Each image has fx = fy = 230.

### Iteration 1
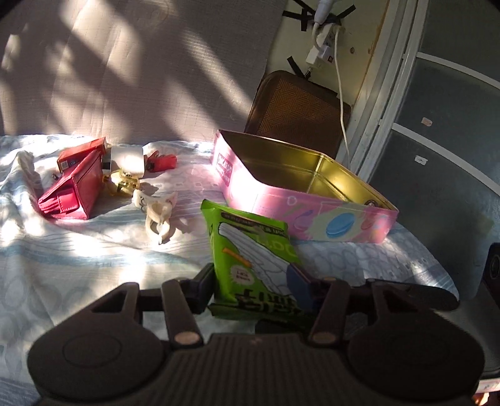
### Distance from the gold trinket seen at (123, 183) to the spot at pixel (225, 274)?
About 8.2 in.


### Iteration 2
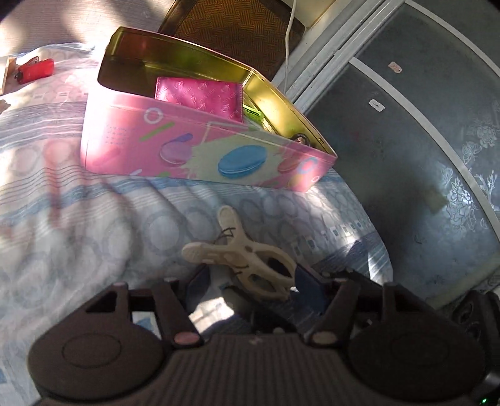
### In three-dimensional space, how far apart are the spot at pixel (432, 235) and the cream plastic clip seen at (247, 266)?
About 18.8 in.

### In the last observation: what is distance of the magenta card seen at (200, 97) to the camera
About 8.3 in.


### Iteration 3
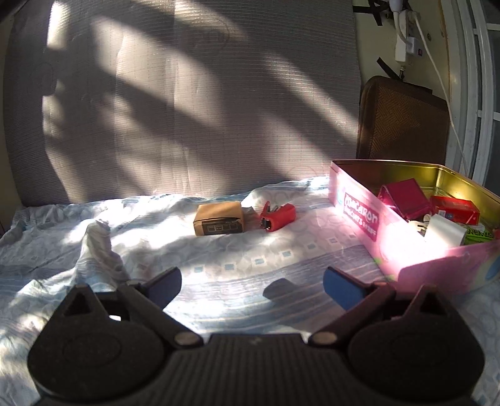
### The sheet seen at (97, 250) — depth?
About 9.7 in.

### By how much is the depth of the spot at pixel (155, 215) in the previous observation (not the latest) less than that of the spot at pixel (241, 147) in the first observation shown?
14.2 in.

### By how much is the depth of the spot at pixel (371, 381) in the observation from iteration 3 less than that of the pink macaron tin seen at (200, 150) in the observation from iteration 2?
5.4 in.

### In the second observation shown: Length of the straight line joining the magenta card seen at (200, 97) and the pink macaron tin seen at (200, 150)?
About 3.1 in.

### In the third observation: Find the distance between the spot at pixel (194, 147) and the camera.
About 15.0 in.

